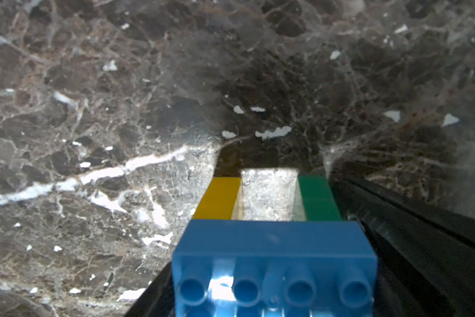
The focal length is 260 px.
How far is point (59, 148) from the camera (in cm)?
13.1
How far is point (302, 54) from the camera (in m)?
0.115
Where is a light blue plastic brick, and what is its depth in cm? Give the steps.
Location: (275, 284)
Endpoints: (174, 286), (373, 288)
Size in the image = √((373 - 174)² + (288 - 286)²) = 199 px
Real size ≈ 5.9 cm
Distance from the camera = focal length · real size / size in the image = 260 · 5.9 / 199 = 7.7 cm
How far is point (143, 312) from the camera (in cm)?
6.9
